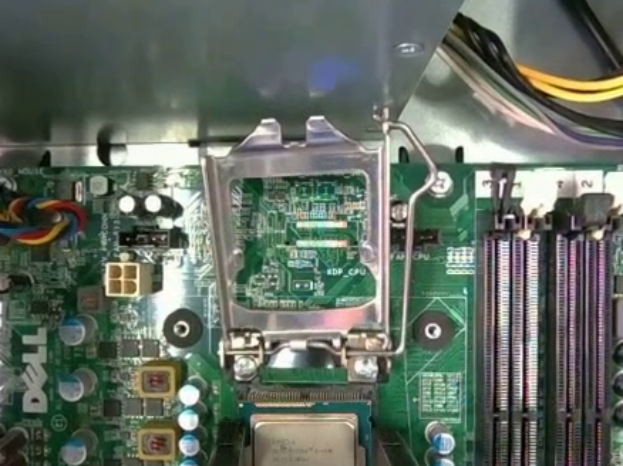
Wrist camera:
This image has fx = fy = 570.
The surface at 435,326 nearer to the lens than the surface at 208,37?
A: Yes
B: No
Answer:
B
Quick one: depth of the green motherboard at 50,385?
A: 2 centimeters
B: 8 centimeters
C: 17 centimeters
D: 4 centimeters
Answer:
C
Please tell me the depth of the surface at 440,0 as seen from the camera.
A: 8 centimeters
B: 5 centimeters
Answer:
A
distance the green motherboard at 50,385 and the surface at 440,0
A: 29 centimeters
B: 15 centimeters
Answer:
B
Could you tell me how far apart the surface at 528,169 and the surface at 208,37 really are?
A: 10 centimeters
B: 4 centimeters
C: 2 centimeters
D: 6 centimeters
Answer:
A
depth from camera for the surface at 480,391
A: 146 centimeters
B: 70 centimeters
C: 34 centimeters
D: 16 centimeters
Answer:
D
